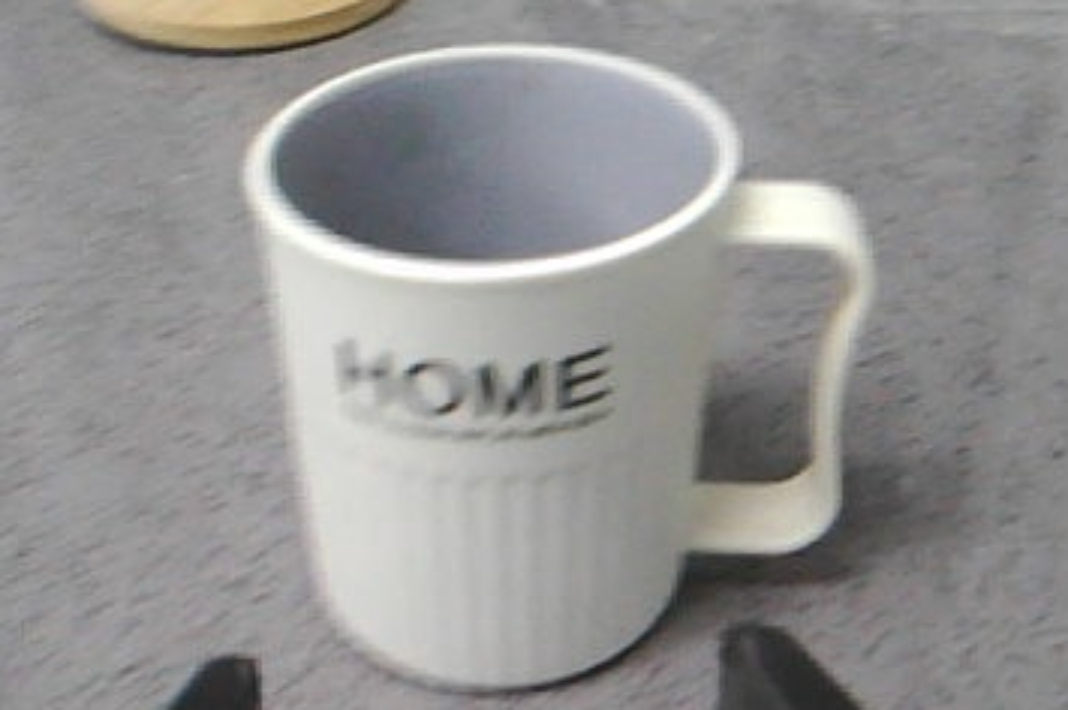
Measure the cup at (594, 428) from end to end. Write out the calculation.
Real size ≈ 11.8 cm
Edges: (526, 46), (632, 641)
Size in the image = √((632 − 526)² + (641 − 46)²) = 604 px
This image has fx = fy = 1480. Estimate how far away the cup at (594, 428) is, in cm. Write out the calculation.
Depth = focal length × real size ÷ size in the image = 1480 × 11.8 ÷ 604 = 28.9 cm
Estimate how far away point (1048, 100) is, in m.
0.475
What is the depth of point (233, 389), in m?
0.365
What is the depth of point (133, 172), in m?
0.454
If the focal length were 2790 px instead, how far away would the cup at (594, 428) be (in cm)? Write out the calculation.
Depth = focal length × real size ÷ size in the image = 2790 × 11.8 ÷ 604 = 54.5 cm
